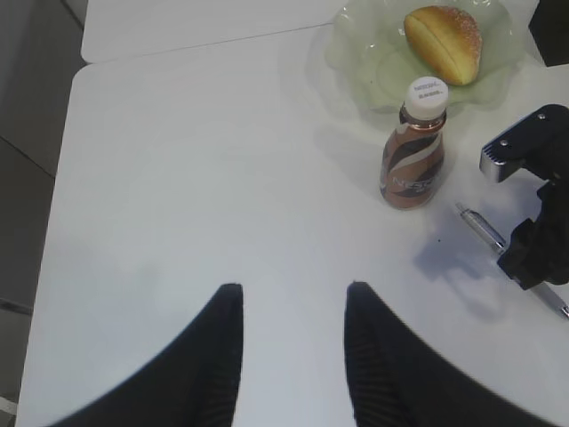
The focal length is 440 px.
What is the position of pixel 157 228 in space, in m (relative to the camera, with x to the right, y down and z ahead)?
(-0.147, 0.033, 0.505)

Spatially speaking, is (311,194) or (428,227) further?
(311,194)

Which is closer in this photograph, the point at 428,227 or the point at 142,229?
the point at 428,227

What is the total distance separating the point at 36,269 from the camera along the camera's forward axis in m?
1.128

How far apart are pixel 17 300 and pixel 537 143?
3.701 feet

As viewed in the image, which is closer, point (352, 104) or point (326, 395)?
point (326, 395)

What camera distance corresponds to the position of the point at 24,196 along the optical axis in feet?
3.716

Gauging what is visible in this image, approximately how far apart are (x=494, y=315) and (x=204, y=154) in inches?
14.26

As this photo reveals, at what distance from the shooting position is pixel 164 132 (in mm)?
565

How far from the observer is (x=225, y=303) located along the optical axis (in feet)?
0.337

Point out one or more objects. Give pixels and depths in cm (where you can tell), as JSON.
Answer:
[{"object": "coffee bottle", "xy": [415, 155], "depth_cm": 38.3}, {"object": "glass plate", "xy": [356, 62]}, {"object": "bread", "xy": [444, 42], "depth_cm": 49.9}]

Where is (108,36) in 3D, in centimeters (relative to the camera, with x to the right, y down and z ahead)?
(-26.6, -24.3, 66.1)

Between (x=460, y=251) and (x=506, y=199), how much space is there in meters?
0.078

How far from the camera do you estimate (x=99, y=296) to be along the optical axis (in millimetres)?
479

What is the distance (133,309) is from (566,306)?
0.422 metres

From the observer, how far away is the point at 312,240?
1.543 ft

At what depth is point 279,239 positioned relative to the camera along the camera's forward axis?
476 millimetres

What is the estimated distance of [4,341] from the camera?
958 mm
